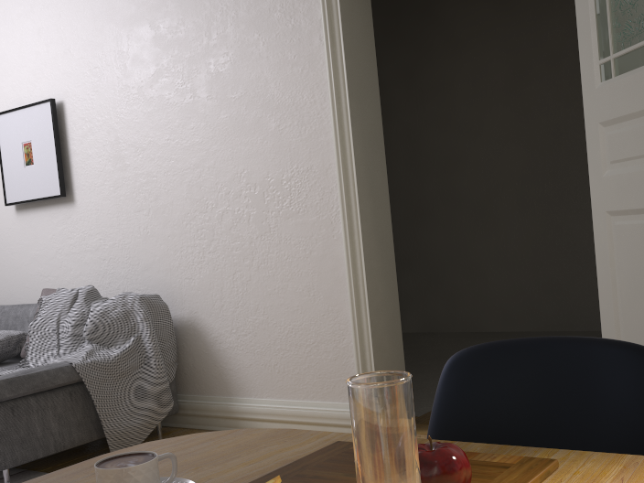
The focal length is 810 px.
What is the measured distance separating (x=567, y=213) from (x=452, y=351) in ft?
4.95

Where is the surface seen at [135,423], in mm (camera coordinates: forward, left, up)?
(3944, 903, -883)

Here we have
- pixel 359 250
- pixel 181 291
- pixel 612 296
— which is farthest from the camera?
pixel 181 291

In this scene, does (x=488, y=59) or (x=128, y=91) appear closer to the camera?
(x=128, y=91)

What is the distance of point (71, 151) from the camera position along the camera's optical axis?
4841 millimetres

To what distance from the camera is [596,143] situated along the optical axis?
291 cm

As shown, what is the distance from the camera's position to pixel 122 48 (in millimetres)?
4522

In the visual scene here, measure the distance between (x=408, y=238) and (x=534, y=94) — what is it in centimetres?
170

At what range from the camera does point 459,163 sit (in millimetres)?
7057

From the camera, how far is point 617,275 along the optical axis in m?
2.87

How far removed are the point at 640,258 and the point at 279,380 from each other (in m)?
1.95

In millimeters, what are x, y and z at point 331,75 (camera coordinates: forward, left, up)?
(3685, -44, 748)

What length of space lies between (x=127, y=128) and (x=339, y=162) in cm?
146

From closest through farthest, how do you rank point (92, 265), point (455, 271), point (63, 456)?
point (63, 456) → point (92, 265) → point (455, 271)

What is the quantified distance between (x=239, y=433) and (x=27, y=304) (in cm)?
405

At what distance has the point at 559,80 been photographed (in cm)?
649

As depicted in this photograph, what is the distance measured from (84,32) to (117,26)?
0.92ft

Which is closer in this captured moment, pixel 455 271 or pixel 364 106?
pixel 364 106

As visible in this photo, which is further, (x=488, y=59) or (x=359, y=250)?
(x=488, y=59)

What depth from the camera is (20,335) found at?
4.49 meters

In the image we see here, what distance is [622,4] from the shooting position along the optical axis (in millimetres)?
2694

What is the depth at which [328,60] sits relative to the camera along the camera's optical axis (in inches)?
145

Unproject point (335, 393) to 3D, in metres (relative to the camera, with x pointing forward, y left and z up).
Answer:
(3.82, -0.06, -0.72)
